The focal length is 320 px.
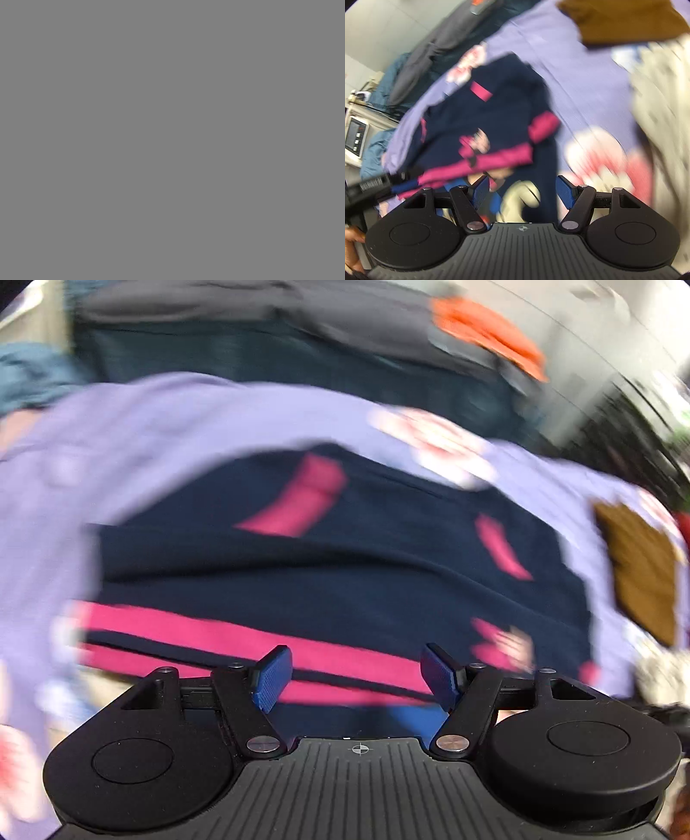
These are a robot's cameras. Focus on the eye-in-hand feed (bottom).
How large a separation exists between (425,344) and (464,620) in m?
0.588

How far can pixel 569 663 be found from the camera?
25.4 centimetres

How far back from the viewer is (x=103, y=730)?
0.167 feet

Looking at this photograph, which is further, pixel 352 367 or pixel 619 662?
pixel 352 367

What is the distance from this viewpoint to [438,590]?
241mm

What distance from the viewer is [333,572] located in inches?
8.56

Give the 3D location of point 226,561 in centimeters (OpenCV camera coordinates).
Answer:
(-8.3, -0.7, 19.3)

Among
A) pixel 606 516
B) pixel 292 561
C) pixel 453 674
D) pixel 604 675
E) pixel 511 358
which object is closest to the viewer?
pixel 453 674

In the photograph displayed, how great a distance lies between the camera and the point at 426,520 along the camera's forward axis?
28.3cm

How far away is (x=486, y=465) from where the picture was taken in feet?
1.218

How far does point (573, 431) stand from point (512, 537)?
1.283 m

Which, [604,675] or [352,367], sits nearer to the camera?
[604,675]

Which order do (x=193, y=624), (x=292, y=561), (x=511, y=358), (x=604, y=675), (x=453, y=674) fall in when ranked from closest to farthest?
(x=453, y=674), (x=193, y=624), (x=292, y=561), (x=604, y=675), (x=511, y=358)

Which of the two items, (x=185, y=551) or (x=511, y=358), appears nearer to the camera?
(x=185, y=551)

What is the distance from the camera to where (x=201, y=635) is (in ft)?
0.559

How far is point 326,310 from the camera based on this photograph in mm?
521

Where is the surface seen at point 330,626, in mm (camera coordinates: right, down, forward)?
(-17, 35, 202)

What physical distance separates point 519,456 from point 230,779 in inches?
19.61

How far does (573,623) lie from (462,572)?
0.472ft

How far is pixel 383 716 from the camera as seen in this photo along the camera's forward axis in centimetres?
19.5

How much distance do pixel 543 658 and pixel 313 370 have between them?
28.14 inches

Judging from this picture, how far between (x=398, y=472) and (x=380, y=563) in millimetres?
112

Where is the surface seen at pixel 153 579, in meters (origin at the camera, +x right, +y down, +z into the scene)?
(-0.129, 0.005, 0.174)
